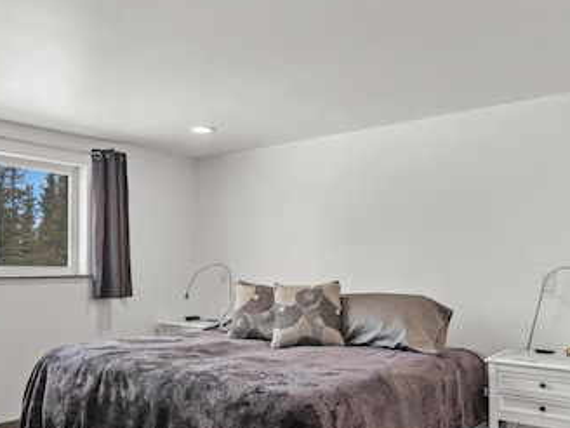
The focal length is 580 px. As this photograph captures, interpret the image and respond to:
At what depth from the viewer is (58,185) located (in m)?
4.41

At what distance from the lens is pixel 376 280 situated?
430 centimetres

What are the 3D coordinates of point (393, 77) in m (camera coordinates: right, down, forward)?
(0.56, -0.71, 3.29)

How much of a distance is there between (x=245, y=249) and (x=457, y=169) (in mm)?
1852

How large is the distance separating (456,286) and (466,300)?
11 cm

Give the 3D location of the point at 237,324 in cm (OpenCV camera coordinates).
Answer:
(-33, 76, 391)

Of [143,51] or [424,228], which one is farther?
[424,228]

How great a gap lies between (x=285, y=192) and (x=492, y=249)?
1665mm

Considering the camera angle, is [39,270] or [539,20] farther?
[39,270]

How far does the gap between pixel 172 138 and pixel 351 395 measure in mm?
2804

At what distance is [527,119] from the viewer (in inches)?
150

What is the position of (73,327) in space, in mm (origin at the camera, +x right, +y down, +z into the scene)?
(-1629, 875, 4230)

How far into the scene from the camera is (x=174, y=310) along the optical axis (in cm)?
511

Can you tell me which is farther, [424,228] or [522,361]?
[424,228]

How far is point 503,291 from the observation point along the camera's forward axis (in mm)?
3818

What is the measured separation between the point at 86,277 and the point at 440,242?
2.61 m

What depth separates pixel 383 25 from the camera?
2590 millimetres

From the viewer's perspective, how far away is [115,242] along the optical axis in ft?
14.6

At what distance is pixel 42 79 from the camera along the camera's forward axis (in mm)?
3055

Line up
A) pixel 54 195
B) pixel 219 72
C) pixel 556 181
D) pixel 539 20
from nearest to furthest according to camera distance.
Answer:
1. pixel 539 20
2. pixel 219 72
3. pixel 556 181
4. pixel 54 195

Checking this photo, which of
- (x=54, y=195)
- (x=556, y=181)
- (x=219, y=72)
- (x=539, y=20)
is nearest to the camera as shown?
(x=539, y=20)

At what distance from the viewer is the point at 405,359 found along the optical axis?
3.12 meters

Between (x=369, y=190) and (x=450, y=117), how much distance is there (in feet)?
2.38
